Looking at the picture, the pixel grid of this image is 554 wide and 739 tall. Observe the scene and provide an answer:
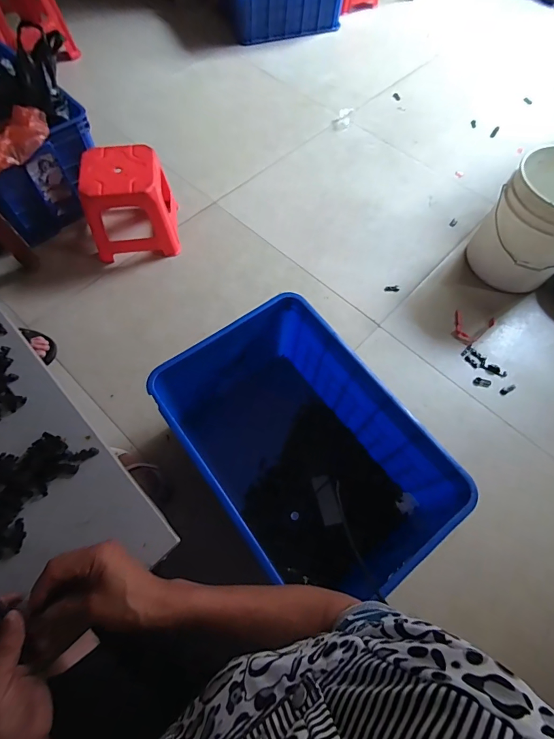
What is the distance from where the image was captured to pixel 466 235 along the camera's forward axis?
4.825 feet

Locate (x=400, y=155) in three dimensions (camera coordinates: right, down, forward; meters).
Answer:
(0.547, -0.947, 1.652)

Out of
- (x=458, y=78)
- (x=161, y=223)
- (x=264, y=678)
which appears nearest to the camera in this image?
(x=264, y=678)

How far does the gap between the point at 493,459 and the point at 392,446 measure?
0.39 metres

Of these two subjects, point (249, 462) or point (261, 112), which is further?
point (261, 112)

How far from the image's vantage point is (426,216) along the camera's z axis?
1521mm

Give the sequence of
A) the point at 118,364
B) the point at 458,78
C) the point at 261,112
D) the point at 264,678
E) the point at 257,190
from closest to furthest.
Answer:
the point at 264,678
the point at 118,364
the point at 257,190
the point at 261,112
the point at 458,78

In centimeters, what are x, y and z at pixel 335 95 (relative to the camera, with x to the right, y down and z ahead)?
(29.1, -136.0, 185.1)

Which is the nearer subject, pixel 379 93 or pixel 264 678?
pixel 264 678

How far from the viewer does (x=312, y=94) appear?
1.84m

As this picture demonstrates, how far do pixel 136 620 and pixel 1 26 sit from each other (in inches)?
96.70

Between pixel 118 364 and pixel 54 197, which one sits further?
pixel 54 197

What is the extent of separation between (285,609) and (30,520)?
12.21 inches

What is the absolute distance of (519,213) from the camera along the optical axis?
3.690 ft

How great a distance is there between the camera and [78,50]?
191.2 cm

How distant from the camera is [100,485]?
0.46 metres

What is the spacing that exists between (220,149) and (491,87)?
157.6cm

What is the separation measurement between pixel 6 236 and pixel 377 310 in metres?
1.22

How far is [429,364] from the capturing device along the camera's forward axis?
1214 mm

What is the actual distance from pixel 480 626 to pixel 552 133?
2129 millimetres

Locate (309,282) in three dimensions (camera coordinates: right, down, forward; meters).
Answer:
(0.116, -0.312, 1.330)

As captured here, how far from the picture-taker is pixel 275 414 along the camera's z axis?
1.08m

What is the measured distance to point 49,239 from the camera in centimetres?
131.3
